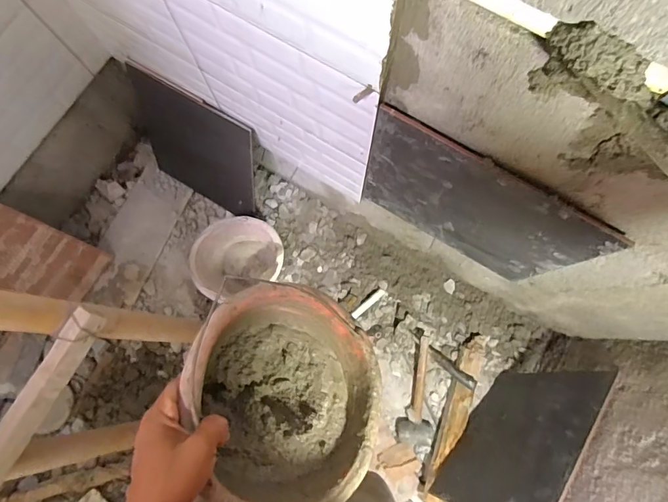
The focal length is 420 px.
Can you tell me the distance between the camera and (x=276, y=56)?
0.659 m

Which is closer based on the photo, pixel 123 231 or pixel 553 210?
pixel 553 210

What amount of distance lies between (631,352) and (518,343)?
40.9cm

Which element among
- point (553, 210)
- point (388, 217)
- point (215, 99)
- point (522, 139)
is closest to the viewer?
point (522, 139)

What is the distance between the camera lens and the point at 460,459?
1108 millimetres

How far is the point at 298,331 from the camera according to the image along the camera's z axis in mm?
578

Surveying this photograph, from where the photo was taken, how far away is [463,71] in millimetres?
483

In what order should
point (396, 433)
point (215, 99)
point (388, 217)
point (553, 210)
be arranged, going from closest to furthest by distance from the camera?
point (553, 210) → point (215, 99) → point (388, 217) → point (396, 433)

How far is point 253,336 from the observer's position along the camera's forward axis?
1.820 feet

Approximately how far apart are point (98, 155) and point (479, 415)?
1.411 m

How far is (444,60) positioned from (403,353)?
0.966 meters

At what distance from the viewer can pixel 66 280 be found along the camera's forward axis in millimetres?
1280

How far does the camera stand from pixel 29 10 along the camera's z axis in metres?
0.930

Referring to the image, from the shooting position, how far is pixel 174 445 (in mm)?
365

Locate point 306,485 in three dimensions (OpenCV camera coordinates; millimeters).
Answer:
(-32, 276, 494)

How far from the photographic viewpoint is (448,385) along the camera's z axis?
49.54 inches

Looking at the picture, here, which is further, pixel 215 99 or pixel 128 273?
pixel 128 273

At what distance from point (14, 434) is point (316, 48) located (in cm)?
80.4

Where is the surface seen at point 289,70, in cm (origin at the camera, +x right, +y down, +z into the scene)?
(-7.1, -29.0, 67.5)

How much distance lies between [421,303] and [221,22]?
38.41 inches

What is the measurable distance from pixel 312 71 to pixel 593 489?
0.914 meters

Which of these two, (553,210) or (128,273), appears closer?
(553,210)

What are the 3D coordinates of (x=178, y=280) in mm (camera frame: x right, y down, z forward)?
(-510, 96, 1369)
